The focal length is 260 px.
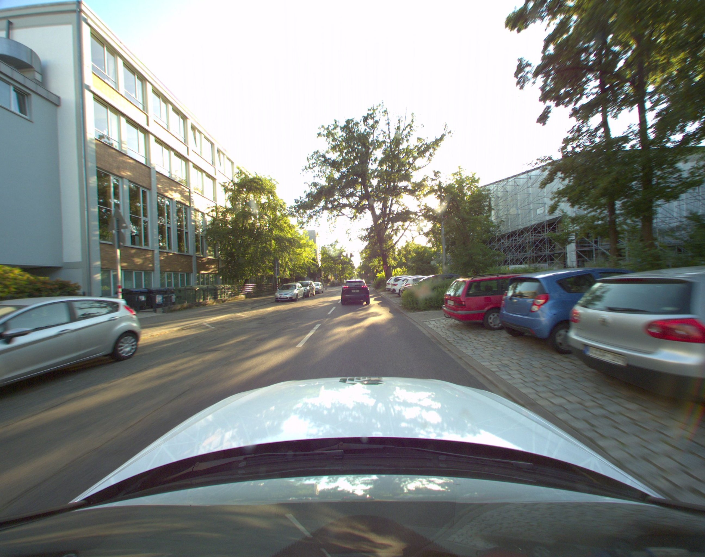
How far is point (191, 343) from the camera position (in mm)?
7241

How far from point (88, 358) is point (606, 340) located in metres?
8.43

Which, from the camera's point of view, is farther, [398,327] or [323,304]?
[323,304]

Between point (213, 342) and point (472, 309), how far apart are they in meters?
7.05

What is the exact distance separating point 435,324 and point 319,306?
8311 millimetres

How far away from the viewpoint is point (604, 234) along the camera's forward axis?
9306 mm

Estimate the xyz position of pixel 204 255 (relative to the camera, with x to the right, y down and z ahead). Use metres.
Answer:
(-15.42, -2.10, 26.61)

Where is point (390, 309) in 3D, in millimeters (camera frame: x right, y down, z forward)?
(1736, 1648, 13647)

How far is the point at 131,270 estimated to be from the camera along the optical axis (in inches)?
707

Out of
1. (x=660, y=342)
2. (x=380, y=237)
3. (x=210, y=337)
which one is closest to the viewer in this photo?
(x=660, y=342)

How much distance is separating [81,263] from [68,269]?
0.85m

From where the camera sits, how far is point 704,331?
2.54 meters

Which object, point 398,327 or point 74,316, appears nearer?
point 74,316

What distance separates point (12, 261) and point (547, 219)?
44.0 metres

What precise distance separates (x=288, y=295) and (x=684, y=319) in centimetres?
2003

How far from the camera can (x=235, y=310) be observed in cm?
1524

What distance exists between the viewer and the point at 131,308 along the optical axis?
6186 millimetres

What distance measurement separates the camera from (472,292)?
22.5 feet

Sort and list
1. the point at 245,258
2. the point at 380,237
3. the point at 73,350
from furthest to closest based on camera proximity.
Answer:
the point at 380,237, the point at 245,258, the point at 73,350

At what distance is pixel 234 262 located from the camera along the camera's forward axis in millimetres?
26211

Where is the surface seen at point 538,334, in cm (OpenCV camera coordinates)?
(346, 110, 504)

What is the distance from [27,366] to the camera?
4094 mm
